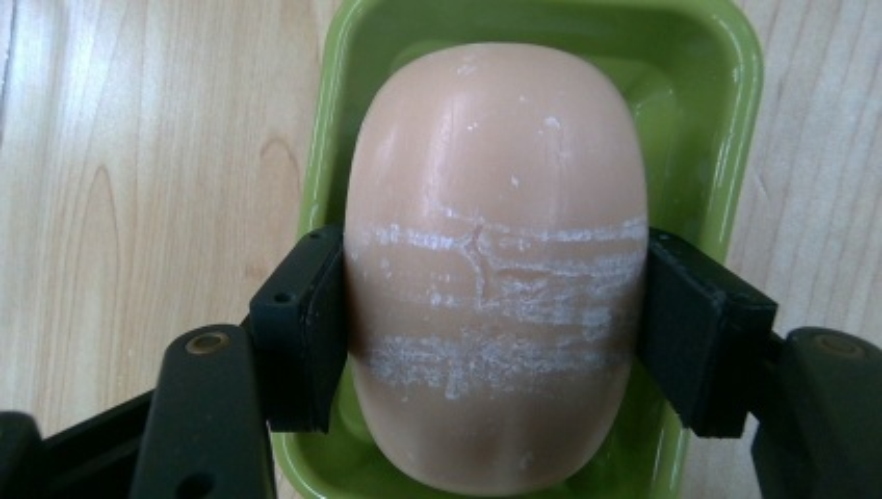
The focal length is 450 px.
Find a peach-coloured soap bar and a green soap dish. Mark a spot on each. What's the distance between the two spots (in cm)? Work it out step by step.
Peach-coloured soap bar: at (498, 271), depth ≈ 7.5 cm
Green soap dish: at (729, 94), depth ≈ 8.9 cm
Gap across the image ≈ 5.9 cm
Depth gap = 8.9 - 7.5 = 1.4 cm
Total distance = √(gap across the image² + depth gap²) = √(5.9² + 1.4²) = 6.1 cm
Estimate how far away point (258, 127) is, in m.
0.142
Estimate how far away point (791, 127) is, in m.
0.117
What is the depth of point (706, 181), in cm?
9.2
